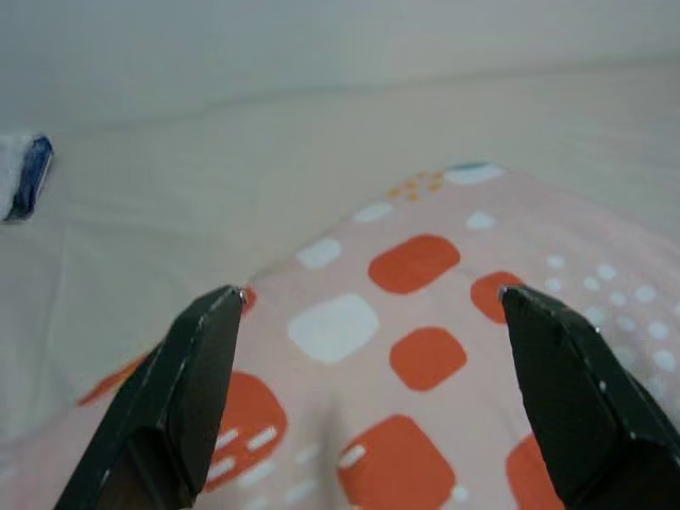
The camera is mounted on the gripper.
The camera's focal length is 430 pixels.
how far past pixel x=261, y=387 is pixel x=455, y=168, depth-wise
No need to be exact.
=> 183 millimeters
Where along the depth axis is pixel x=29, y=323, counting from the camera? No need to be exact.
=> 507 millimeters
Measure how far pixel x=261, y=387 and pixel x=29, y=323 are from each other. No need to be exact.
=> 408 millimeters
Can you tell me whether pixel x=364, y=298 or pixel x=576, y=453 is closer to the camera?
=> pixel x=576, y=453
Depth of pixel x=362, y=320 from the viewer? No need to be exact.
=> 284 millimeters
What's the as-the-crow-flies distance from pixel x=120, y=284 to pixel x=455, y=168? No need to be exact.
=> 420 millimeters
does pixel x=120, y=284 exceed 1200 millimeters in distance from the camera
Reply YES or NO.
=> NO
